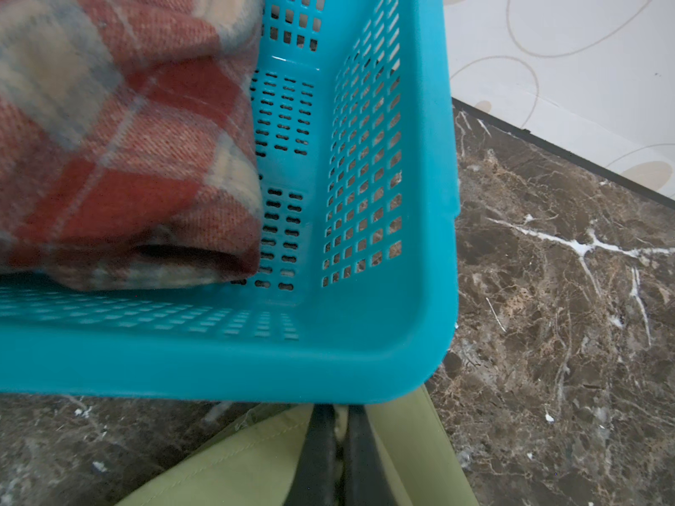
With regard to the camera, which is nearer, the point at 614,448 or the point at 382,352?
the point at 382,352

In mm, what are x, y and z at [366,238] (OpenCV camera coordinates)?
(14, -7, 141)

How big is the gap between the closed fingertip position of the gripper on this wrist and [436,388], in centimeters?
12.9

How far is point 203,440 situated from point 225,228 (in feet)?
0.36

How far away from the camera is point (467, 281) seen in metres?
0.23

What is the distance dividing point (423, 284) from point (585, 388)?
23.1 cm

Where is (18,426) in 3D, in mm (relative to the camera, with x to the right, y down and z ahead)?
(-158, 80, 139)

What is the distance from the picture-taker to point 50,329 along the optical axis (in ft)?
0.22

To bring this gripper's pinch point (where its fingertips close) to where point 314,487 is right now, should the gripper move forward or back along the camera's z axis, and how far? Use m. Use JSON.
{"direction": "back", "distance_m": 0.033}

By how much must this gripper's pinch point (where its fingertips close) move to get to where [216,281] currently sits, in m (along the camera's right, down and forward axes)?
(-0.067, -0.036, 0.066)

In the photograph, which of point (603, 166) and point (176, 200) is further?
point (603, 166)

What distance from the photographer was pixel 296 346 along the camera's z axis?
8.3 cm

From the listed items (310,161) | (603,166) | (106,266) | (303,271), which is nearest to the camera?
(106,266)

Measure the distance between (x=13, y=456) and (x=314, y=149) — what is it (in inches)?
9.15

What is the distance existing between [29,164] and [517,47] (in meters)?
0.36

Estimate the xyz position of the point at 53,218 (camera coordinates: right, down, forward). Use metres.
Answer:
(-0.106, -0.012, 0.105)

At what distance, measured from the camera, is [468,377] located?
20.5cm

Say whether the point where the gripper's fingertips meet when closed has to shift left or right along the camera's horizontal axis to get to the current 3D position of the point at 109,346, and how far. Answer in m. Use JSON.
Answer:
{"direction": "left", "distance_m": 0.055}

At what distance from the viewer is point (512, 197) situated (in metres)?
0.27

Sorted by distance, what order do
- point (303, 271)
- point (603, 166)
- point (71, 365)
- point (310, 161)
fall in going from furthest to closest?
point (603, 166) > point (310, 161) > point (303, 271) > point (71, 365)

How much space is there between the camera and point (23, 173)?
0.10 m

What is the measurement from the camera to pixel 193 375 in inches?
2.88

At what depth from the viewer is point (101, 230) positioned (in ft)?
0.36

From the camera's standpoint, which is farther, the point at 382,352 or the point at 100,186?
the point at 100,186

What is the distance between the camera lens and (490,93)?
306 mm

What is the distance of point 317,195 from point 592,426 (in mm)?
268

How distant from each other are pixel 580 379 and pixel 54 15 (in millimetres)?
368
